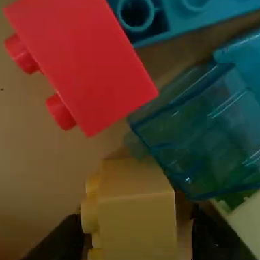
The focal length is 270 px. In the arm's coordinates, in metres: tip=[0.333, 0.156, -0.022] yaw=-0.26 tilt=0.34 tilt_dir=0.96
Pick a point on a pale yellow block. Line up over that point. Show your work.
Pale yellow block: pixel (136, 237)
Going straight down, the gripper lands at: (137, 226)
Offset right in the image ≈ -0.005 m
Offset up in the image ≈ 0.013 m, ignoring height (the point only appears below the landing spot because of the viewpoint)
Image right, in the arm's axes = (cos(yaw), sin(yaw)) = (cos(-0.26), sin(-0.26)) = (0.966, -0.257)
Image up, in the arm's axes = (-sin(yaw), cos(yaw)) = (0.257, 0.966)
Move = offset right × image right + offset up × image up = -0.005 × (0.966, -0.257) + 0.013 × (0.257, 0.966) = (-0.001, 0.014) m
New position = tip + move = (0.333, 0.156) + (-0.001, 0.014) = (0.332, 0.170) m
Length of the move = √((-0.001)² + 0.014²) = 0.014 m
Lined up to begin with (within 0.02 m)? 0.014 < 0.02, so yes
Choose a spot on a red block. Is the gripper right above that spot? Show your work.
Red block: pixel (82, 46)
Going straight down, the gripper lands at: (137, 226)
Offset right in the image ≈ -0.015 m
Offset up in the image ≈ 0.057 m
Image right, in the arm's axes = (cos(yaw), sin(yaw)) = (cos(-0.26), sin(-0.26)) = (0.966, -0.257)
Image up, in the arm's axes = (-sin(yaw), cos(yaw)) = (0.257, 0.966)
Move = offset right × image right + offset up × image up = -0.015 × (0.966, -0.257) + 0.057 × (0.257, 0.966) = (0.000, 0.059) m
New position = tip + move = (0.333, 0.156) + (0.000, 0.059) = (0.333, 0.215) m
Length of the move = √(0.000² + 0.059²) = 0.059 m
Lined up (within 0.02 m)? 0.059 ≥ 0.02, so no
